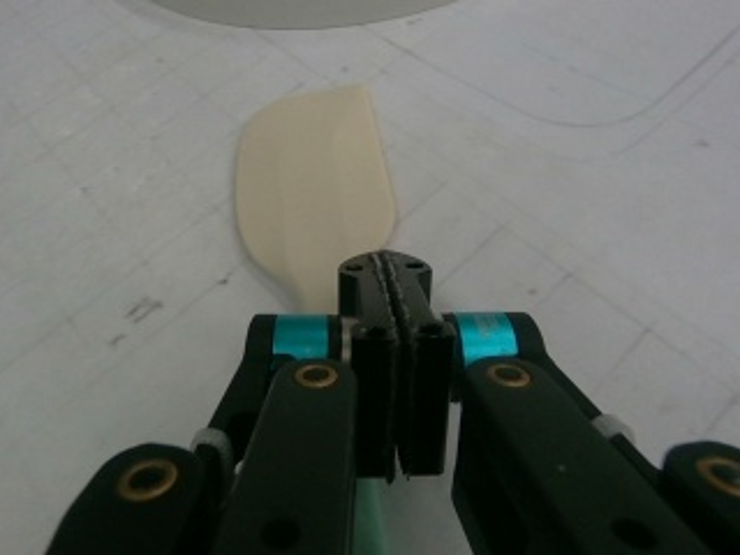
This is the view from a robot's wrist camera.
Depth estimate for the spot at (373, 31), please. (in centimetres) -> 16.6 centimetres.
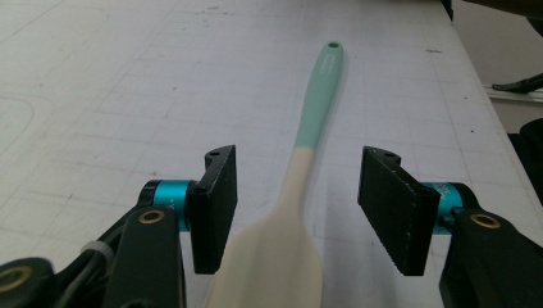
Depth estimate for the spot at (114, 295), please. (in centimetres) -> 4.5 centimetres.
